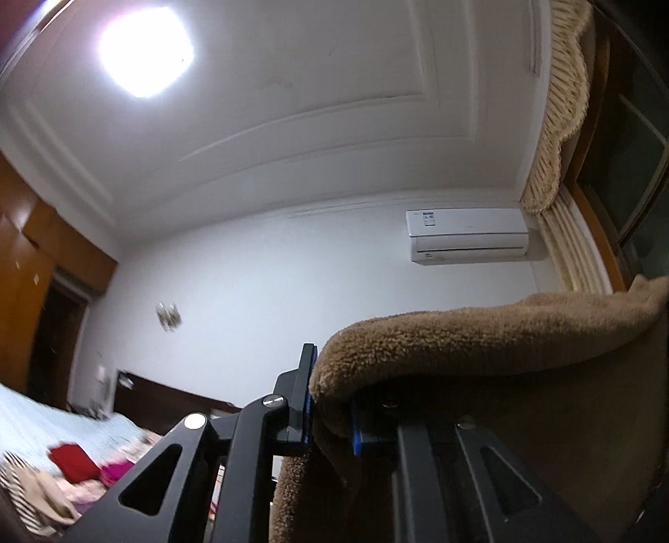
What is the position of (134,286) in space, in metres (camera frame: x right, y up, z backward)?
(-2.216, -0.016, -2.297)

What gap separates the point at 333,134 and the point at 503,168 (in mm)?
1245

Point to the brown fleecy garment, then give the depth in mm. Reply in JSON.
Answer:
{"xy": [480, 334], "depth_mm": 71}

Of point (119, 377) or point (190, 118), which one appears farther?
point (119, 377)

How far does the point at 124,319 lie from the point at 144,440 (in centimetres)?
152.8

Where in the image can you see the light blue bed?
[50,413]

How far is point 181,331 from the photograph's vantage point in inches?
71.05

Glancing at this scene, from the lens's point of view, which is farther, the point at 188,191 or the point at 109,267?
the point at 109,267

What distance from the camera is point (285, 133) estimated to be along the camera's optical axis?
151.0 centimetres

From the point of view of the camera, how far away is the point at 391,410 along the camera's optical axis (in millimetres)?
69

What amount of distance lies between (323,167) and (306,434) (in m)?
1.908

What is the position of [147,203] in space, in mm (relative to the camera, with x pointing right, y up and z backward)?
(-1935, 873, -2132)

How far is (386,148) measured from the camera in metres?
1.530

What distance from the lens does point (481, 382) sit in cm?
8.1

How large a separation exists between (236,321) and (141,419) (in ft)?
4.093

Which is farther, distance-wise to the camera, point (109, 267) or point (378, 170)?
point (109, 267)

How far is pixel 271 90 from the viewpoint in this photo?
1.219 meters

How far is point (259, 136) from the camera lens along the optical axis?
1541mm

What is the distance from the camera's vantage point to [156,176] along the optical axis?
184.2 centimetres
